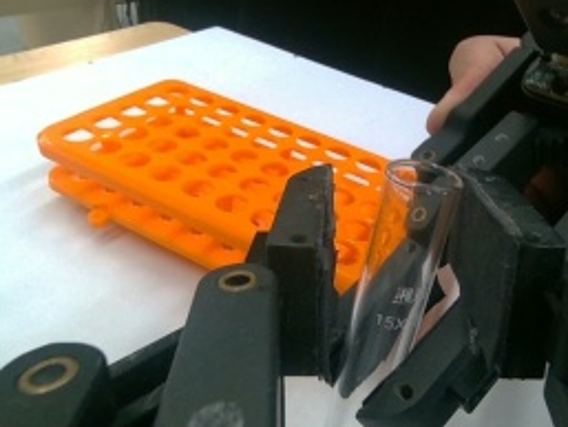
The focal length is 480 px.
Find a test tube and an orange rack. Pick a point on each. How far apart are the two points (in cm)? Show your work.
Test tube: pixel (421, 193), depth ≈ 8.8 cm
Orange rack: pixel (177, 160), depth ≈ 28.7 cm
Offset across the image ≈ 11.6 cm
Depth offset = 28.7 − 8.8 = 19.9 cm
Distance = √(offset across the image² + depth offset²) = √(11.6² + 19.9²) = 23.0 cm
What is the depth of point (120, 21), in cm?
172.5
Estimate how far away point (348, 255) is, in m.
0.246
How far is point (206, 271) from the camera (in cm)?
28.4
